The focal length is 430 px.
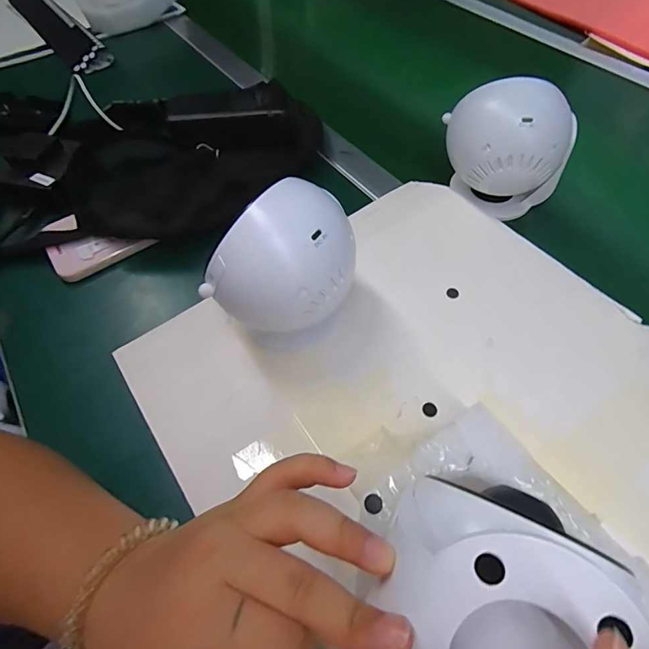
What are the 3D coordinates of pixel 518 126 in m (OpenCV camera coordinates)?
(0.159, -0.163, 0.330)

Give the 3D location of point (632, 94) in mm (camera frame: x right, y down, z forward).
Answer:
(763, -570, 970)

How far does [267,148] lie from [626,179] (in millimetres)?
1134

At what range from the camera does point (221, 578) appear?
173 millimetres

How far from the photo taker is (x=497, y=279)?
0.37 meters

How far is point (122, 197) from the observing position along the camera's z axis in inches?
17.89

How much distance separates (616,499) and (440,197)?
0.29 metres

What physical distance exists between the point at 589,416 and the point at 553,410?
0.03 meters

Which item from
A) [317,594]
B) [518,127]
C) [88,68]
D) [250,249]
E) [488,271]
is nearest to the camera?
[317,594]

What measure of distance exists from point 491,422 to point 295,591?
0.16 m

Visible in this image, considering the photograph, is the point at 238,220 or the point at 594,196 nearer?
the point at 238,220

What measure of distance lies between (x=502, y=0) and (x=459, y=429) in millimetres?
933

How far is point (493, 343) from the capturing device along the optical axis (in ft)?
1.12

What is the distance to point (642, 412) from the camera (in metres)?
0.30

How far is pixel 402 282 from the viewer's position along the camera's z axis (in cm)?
38.0

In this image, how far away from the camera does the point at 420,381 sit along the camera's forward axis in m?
0.33

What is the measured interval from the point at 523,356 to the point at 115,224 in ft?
1.24

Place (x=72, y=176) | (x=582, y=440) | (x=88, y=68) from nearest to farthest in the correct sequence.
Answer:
(x=582, y=440)
(x=72, y=176)
(x=88, y=68)

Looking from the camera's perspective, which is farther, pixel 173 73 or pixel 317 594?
pixel 173 73

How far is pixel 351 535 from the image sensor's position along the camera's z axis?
177 millimetres

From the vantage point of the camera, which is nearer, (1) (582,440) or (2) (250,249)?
(2) (250,249)

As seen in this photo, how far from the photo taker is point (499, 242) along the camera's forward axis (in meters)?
0.39

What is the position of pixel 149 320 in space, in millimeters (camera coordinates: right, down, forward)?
(-144, -6, 376)
